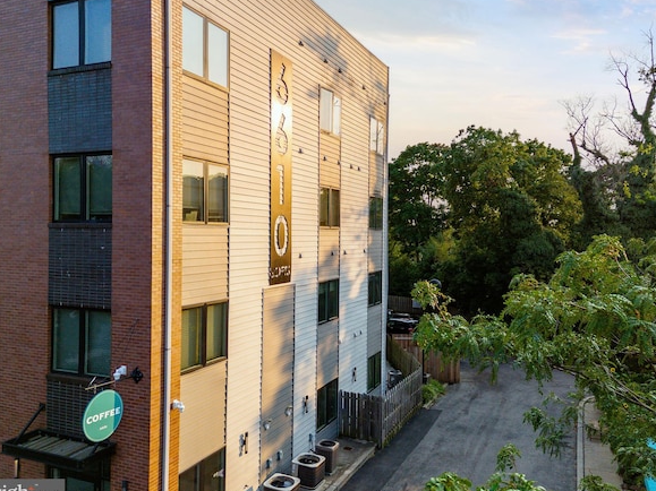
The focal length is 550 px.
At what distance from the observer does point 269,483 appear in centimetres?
1359

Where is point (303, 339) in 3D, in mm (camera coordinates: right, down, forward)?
(-720, 2739, 16142)

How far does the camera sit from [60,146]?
11161mm

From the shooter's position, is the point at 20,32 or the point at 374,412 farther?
the point at 374,412

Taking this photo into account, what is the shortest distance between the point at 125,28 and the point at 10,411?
8202 mm

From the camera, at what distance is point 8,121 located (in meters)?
11.8

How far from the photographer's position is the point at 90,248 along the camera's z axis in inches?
430

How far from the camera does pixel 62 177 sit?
1131 centimetres

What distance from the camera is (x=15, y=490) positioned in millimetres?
11539

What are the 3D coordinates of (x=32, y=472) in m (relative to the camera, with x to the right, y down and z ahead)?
(-5.98, 4.60, 11.43)

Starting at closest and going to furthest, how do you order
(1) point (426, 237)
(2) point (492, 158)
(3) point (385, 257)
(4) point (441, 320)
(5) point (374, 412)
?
(4) point (441, 320) < (5) point (374, 412) < (3) point (385, 257) < (2) point (492, 158) < (1) point (426, 237)

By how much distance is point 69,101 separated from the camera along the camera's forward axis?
1103 centimetres

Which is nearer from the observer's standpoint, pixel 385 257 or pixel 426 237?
pixel 385 257

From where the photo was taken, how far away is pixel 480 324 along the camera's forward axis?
8235mm

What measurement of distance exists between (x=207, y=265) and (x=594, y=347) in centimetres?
781

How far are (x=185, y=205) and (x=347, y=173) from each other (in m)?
8.92

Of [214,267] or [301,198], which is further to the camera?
[301,198]

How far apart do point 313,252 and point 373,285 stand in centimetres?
610

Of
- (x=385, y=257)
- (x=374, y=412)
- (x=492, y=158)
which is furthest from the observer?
(x=492, y=158)

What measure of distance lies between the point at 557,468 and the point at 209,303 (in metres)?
12.0

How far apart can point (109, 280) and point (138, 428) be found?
2.82 meters

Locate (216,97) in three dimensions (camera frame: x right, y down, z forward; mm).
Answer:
(-2420, -3226, 12100)

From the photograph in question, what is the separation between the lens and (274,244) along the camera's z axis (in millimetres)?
14579
